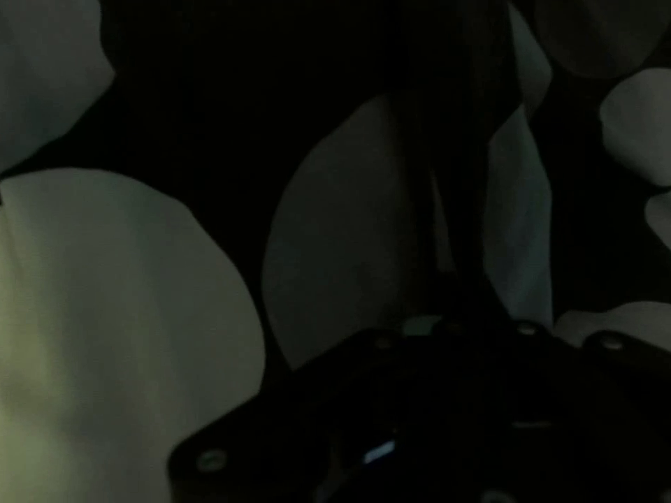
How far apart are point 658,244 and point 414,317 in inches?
5.45

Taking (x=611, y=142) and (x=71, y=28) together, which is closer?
(x=71, y=28)

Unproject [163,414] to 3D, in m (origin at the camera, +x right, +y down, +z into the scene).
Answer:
(-0.053, 0.051, 0.163)

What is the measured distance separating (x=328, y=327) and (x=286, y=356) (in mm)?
16

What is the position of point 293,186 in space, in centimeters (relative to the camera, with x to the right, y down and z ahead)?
(-1.3, -2.1, 16.8)

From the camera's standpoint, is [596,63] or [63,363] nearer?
[63,363]

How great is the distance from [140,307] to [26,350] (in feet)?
0.123

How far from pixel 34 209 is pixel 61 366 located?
4.9 centimetres

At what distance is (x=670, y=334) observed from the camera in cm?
23.0

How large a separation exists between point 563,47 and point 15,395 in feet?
0.769

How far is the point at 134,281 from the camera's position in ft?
0.529

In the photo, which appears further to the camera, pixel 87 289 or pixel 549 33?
pixel 549 33

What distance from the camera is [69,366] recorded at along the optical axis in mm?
162

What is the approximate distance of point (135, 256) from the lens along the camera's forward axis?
6.35 inches

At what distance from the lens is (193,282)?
0.161m

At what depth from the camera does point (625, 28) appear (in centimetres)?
20.2

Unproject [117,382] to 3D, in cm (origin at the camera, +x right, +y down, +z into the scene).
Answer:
(-6.7, 4.0, 16.2)

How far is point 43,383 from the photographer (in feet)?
0.536

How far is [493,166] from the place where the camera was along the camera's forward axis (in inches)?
6.74

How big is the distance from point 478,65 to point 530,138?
0.034 metres

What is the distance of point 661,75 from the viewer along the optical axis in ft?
0.682
